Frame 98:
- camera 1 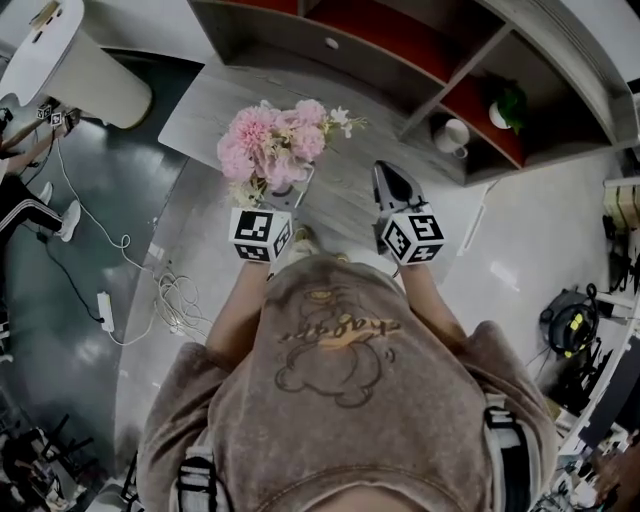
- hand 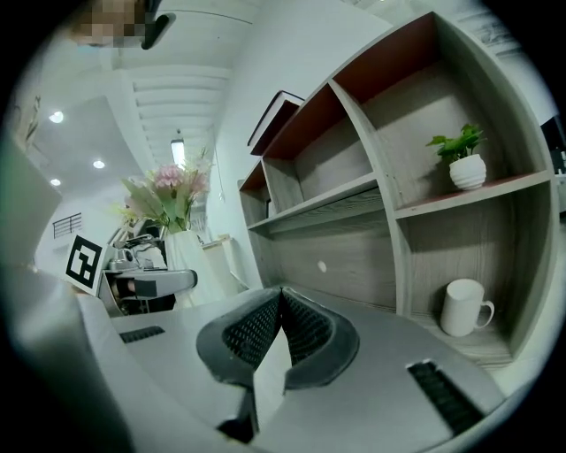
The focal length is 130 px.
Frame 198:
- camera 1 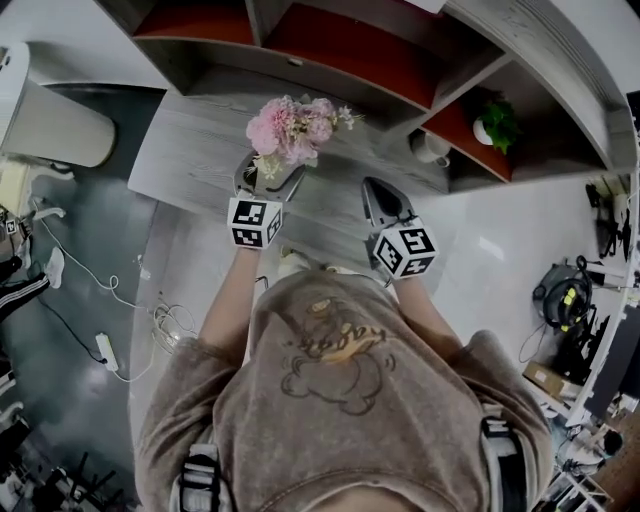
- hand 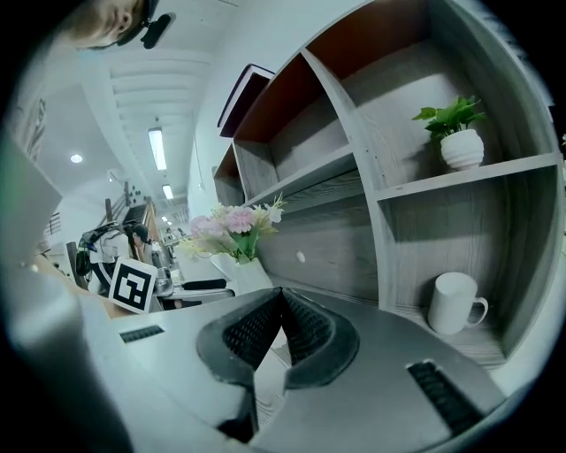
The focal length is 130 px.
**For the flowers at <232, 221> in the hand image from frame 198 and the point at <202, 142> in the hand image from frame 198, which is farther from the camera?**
The point at <202, 142> in the hand image from frame 198.

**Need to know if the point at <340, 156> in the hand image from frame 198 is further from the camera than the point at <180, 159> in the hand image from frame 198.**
No.

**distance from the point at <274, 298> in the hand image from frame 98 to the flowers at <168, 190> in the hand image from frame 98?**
18.4 centimetres.

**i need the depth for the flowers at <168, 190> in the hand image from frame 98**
14.3 centimetres.

